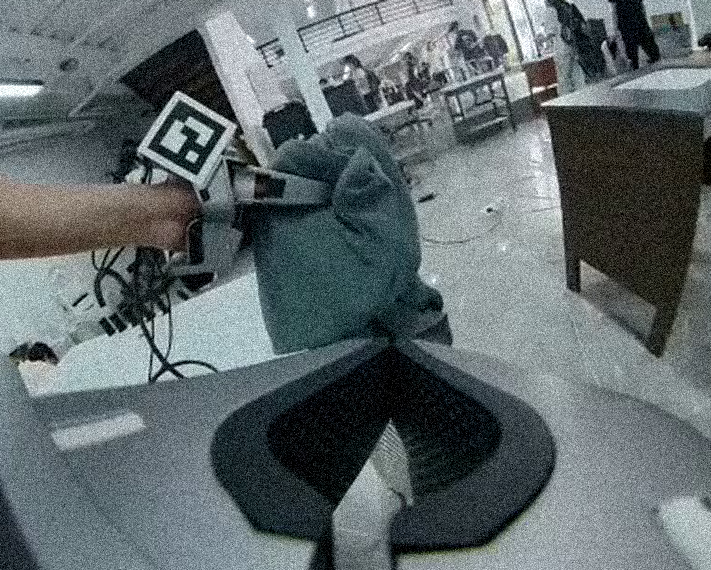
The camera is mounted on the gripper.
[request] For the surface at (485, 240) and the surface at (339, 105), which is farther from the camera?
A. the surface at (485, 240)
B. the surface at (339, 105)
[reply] B
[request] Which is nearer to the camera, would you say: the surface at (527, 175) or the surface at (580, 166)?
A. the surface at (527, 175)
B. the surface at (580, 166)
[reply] B
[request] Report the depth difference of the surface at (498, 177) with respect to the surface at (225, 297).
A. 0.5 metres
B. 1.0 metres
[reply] B
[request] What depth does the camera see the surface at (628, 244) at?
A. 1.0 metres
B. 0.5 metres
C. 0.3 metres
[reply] B
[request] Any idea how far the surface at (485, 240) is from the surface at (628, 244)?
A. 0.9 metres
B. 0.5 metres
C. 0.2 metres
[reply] A
